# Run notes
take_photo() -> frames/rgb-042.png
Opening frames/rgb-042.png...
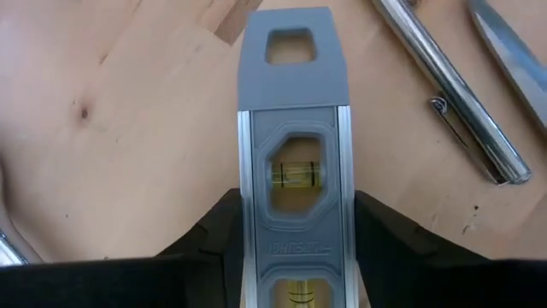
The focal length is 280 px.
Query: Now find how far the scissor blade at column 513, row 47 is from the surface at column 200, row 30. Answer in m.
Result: It's about 0.119 m.
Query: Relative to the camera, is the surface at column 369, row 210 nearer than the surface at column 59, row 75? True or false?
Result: true
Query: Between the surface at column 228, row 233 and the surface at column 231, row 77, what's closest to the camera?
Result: The surface at column 228, row 233.
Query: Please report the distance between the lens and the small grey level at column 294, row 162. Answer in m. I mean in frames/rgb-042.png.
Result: 0.102 m or so.
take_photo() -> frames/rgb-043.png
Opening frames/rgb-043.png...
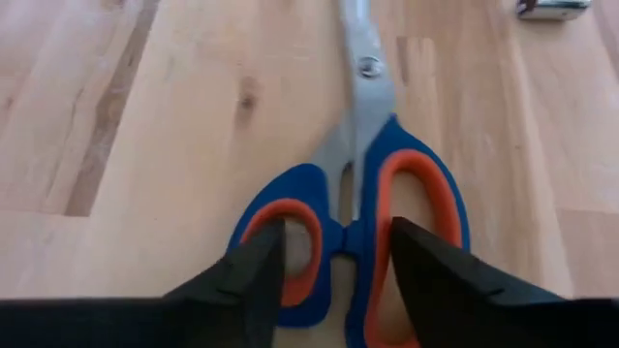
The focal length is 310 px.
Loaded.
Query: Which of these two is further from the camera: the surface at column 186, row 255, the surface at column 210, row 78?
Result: I'd go with the surface at column 210, row 78.
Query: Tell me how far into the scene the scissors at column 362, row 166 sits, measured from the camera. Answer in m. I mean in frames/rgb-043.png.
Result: Maybe 0.116 m.
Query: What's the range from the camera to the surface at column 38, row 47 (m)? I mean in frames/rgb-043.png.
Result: Close to 0.131 m.
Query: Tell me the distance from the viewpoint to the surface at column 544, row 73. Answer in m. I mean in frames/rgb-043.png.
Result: About 0.141 m.
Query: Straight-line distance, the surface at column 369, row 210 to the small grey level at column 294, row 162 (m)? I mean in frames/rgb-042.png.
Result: Somewhere around 0.031 m.
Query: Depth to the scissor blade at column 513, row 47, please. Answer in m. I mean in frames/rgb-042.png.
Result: Around 0.100 m.
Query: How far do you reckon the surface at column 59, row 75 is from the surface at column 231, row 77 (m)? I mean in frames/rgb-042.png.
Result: They're about 0.075 m apart.
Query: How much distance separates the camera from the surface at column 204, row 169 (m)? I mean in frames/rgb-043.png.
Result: 0.117 m or so.
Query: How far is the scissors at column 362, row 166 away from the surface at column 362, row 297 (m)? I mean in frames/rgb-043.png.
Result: Around 0.045 m, point to point.
